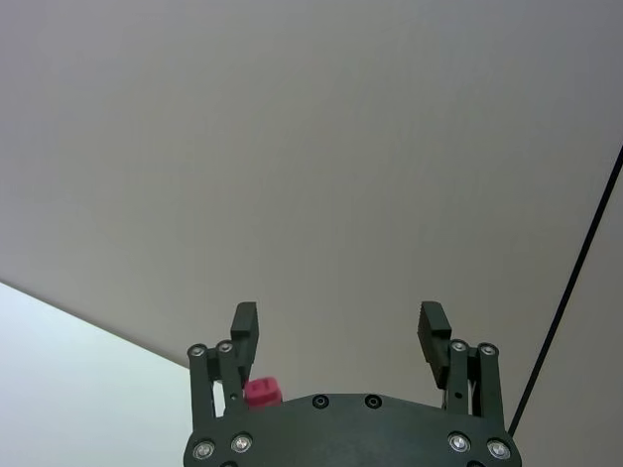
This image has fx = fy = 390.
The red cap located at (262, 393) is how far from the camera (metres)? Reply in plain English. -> About 0.132 m from the camera.
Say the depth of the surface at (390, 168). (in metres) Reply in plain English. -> Maybe 0.280 m.
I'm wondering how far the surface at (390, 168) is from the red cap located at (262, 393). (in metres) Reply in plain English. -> Around 0.194 m.
